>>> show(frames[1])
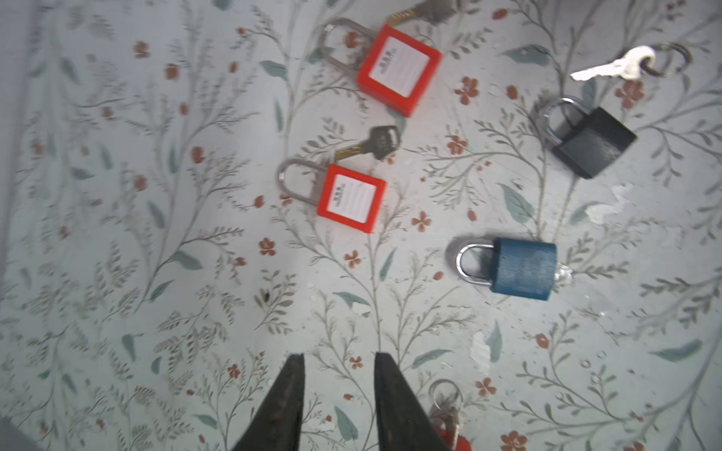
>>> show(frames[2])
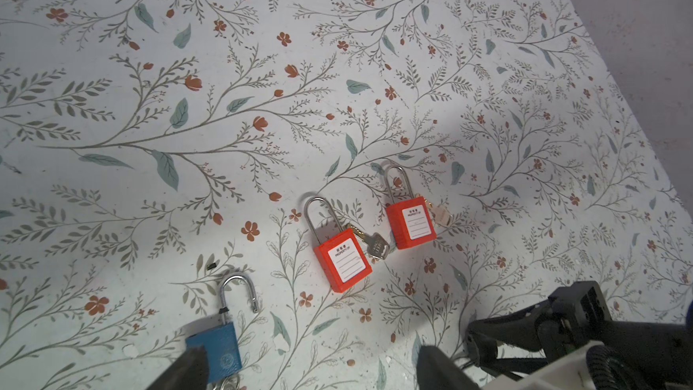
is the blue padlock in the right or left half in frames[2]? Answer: Left.
